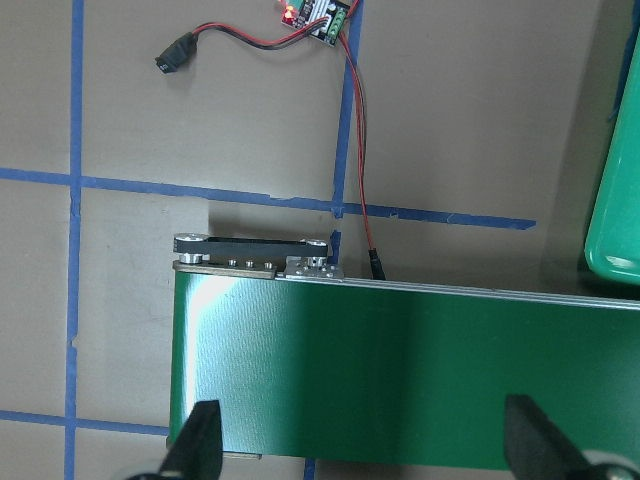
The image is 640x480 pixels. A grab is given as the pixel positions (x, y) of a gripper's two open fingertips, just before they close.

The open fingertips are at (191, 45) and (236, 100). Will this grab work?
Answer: No

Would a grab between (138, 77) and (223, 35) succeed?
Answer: Yes

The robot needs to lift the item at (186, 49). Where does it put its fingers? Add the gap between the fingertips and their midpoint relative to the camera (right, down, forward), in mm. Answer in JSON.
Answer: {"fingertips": [[165, 38], [197, 72]], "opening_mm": 38, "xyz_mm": [-121, -160, 399]}

